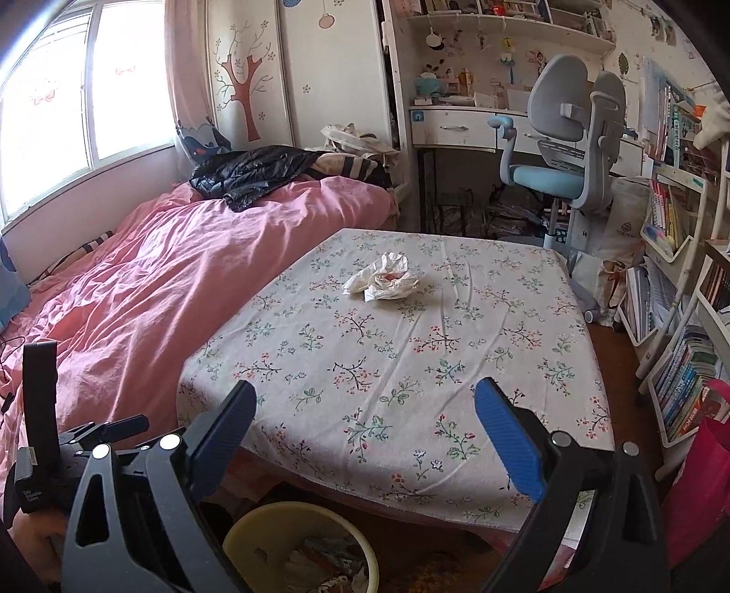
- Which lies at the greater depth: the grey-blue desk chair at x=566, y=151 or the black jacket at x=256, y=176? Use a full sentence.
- Out of the grey-blue desk chair at x=566, y=151 and the black jacket at x=256, y=176, the one further from the camera is the black jacket.
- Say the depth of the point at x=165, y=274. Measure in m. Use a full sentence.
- The estimated depth of the point at x=165, y=274 from the camera is 0.418 m.
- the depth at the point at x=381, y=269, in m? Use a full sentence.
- Seen from the camera, the point at x=381, y=269 lies at a depth of 0.403 m.
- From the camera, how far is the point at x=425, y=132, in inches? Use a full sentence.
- The distance from the camera to the point at x=425, y=132 is 43.9 in.
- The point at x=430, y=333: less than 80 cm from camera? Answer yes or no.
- yes
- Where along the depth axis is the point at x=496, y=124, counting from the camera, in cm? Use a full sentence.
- The z-distance from the camera to the point at x=496, y=124 is 72.5 cm.
